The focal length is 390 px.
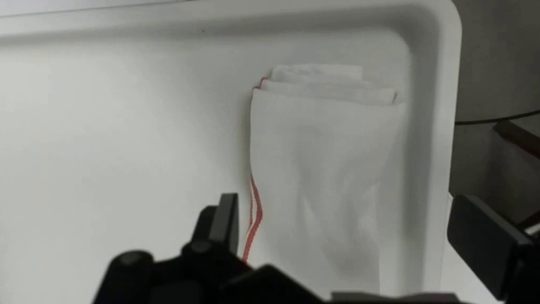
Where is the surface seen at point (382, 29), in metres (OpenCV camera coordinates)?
(0.074, -0.080, 0.258)

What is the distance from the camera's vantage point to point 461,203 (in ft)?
0.502

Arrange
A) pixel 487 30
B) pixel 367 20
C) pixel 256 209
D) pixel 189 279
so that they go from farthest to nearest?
pixel 487 30 → pixel 256 209 → pixel 367 20 → pixel 189 279

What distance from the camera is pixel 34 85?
0.285 m

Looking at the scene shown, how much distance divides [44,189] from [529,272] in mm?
320

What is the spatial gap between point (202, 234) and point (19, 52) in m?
0.240

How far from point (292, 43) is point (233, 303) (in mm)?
206

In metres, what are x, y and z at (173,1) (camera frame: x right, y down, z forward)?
(-0.063, -0.097, 0.255)

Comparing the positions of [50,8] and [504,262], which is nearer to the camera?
[504,262]

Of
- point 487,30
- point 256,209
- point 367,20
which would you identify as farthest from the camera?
point 487,30

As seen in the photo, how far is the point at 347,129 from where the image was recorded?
0.265 meters

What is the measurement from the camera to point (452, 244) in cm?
15.9

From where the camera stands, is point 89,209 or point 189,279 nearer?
point 189,279

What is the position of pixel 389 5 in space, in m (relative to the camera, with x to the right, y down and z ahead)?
(0.073, -0.090, 0.242)

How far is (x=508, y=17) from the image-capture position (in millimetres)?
1043

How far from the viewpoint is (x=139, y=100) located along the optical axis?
282 mm

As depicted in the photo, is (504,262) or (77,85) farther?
(77,85)

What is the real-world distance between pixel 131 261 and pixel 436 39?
0.219 meters

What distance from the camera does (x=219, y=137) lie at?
284 mm

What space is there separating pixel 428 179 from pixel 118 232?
23.9cm

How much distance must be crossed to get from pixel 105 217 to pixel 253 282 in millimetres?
253

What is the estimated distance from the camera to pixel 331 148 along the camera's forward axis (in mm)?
272

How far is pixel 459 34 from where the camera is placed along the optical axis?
237mm
